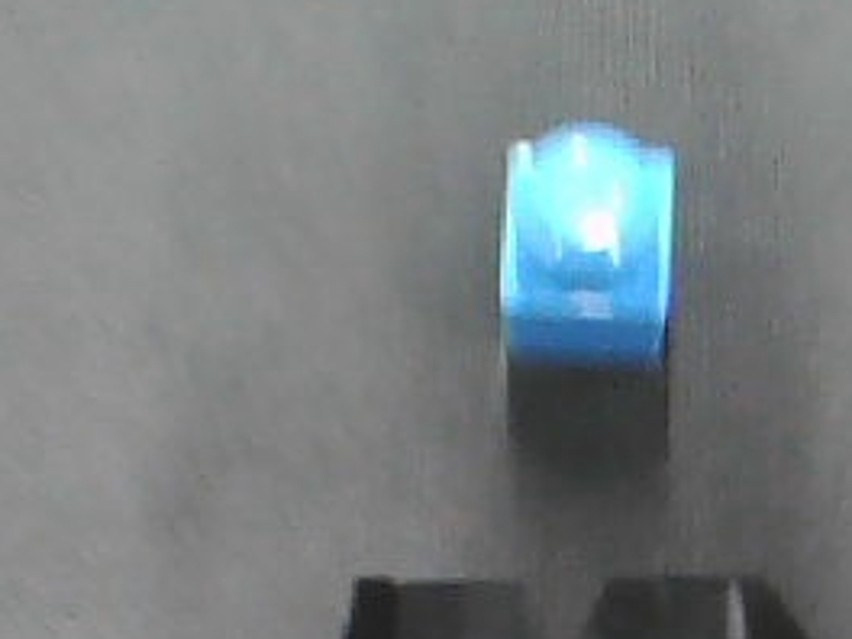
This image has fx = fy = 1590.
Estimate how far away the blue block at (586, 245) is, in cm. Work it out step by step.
True span ~ 3.1 cm
Endpoints: (501, 245), (672, 245)
Apparent span = 672 - 501 = 171 px
Depth = focal length * true span / apparent span = 1590 * 3.1 / 171 = 28.8 cm
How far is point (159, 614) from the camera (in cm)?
30.9
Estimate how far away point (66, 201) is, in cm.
33.9
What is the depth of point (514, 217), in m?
0.284
